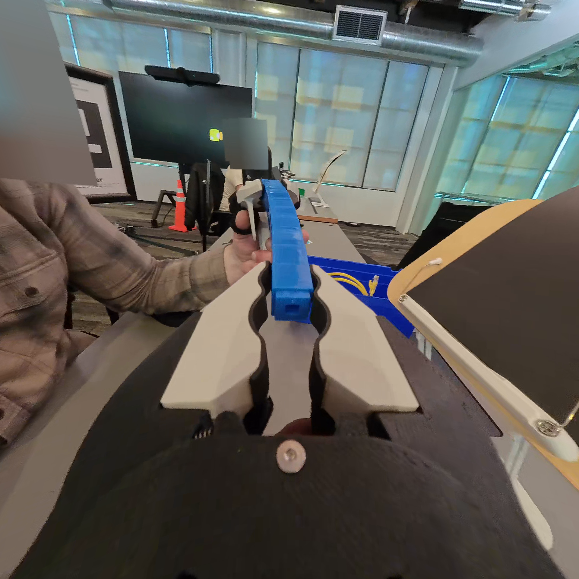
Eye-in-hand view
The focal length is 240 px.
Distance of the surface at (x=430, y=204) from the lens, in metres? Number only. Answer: 4.71
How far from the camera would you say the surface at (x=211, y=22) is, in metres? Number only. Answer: 3.42
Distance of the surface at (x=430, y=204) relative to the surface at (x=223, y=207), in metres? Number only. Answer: 4.19
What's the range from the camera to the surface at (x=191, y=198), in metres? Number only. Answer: 2.25
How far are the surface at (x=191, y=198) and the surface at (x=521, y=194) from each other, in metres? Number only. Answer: 6.01
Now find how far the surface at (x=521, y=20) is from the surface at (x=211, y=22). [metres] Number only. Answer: 3.82
